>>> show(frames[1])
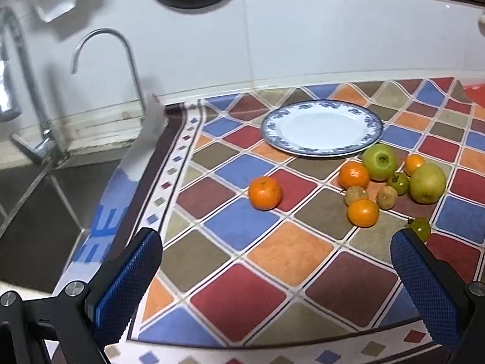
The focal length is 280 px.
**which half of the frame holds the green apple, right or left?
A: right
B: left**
A

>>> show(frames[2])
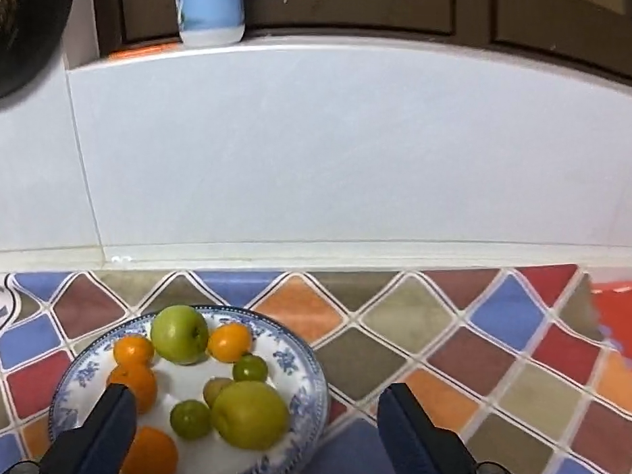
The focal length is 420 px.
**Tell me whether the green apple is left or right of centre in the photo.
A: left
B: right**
A

